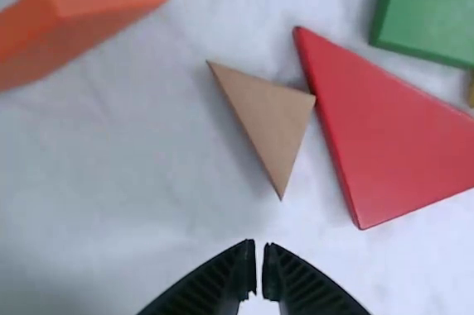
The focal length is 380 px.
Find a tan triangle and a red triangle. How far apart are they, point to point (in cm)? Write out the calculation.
Tan triangle: at (267, 123), depth ≈ 11.5 cm
Red triangle: at (398, 140), depth ≈ 12.2 cm
Difference in the image plane ≈ 4.3 cm
Depth difference = 12.2 - 11.5 = 0.7 cm
Total distance = sqrt(difference in the image plane^2 + depth difference^2) = sqrt(4.3^2 + 0.7^2) = 4.4 cm
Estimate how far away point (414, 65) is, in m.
0.124
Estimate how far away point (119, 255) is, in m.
0.132
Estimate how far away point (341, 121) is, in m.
0.119
